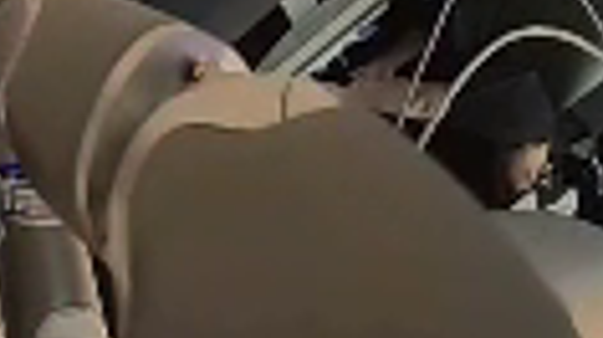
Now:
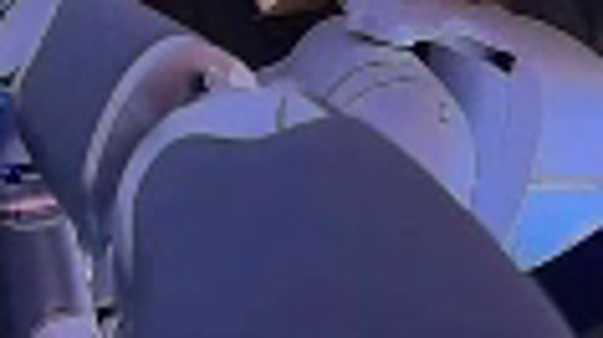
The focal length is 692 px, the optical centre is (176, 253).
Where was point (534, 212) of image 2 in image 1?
out of view
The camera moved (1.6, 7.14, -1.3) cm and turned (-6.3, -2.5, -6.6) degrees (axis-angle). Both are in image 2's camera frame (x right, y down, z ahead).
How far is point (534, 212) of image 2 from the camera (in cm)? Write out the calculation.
Match in image 1: out of view, so can't triangulate
Estimated depth ≈ 31.2 cm
